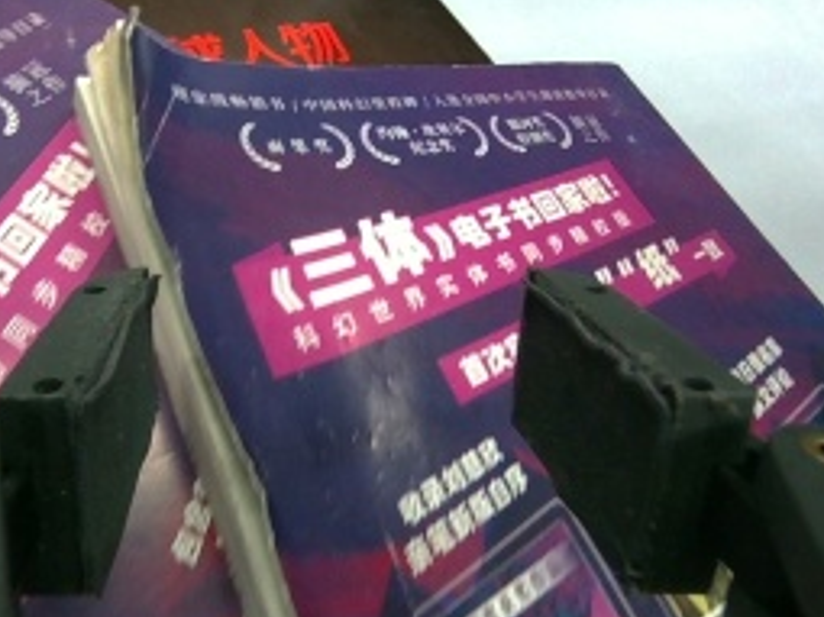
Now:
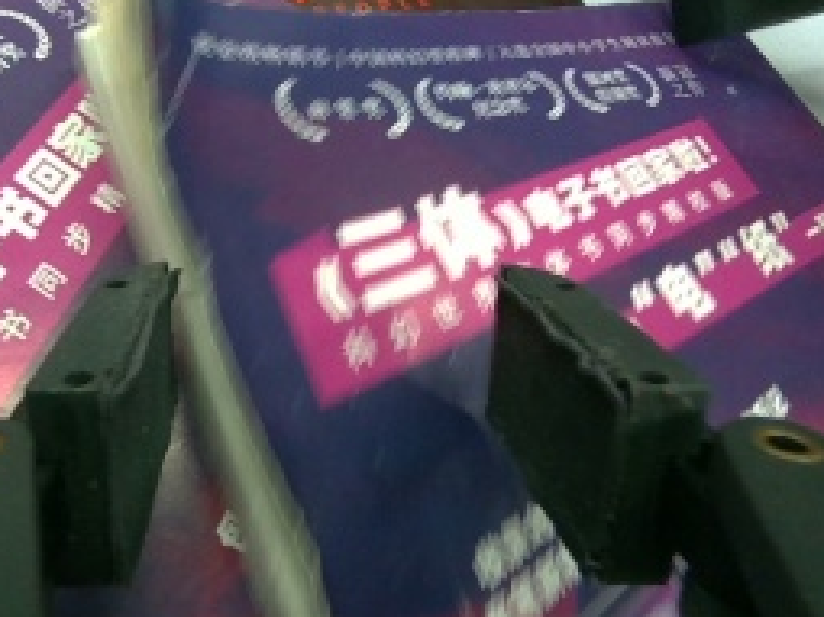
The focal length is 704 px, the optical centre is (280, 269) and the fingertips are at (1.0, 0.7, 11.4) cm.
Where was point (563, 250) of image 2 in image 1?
[483, 264]
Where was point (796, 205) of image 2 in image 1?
[685, 232]
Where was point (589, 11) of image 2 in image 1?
[513, 68]
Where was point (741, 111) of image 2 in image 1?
[640, 155]
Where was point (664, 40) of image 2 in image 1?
[576, 95]
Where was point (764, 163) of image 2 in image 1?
[659, 198]
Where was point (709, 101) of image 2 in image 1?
[613, 146]
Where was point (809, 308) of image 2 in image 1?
[693, 316]
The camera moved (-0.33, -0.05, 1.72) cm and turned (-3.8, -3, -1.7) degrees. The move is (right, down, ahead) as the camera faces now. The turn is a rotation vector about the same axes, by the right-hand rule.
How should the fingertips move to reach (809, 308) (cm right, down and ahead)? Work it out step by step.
In image 1: (693, 316)
Lens distortion: small
Corrected for the turn = (693, 316) rotated by (3.8, 3, 1.7) degrees = (742, 283)
Shift in x = 742 - 809 = -67 px
Pixels from centre = 742 - 280 = 462 px
Depth = (focal length × move right - pixels from centre × move ahead) / shift = (704 × (-0.33) - 462 × 1.72) / (-67) = (-232.32 - 794.64) / (-67) = -1026.96 / (-67) = 15.3 cm
Right of the camera = (x - centre x) × depth / focal length = (809 - 280) × 15.3 / 704 = 11.5 cm
Down from the camera = (y - centre y) × depth / focal length = (308 - 269) × 15.3 / 704 = 0.8 cm
From the fingertips = (right, down, depth) - fingertips = (11.5, 0.8, 15.3) - (1.0, 0.7, 11.4) = (10.5, 0.1, 3.9) cm
Between the fingers? no
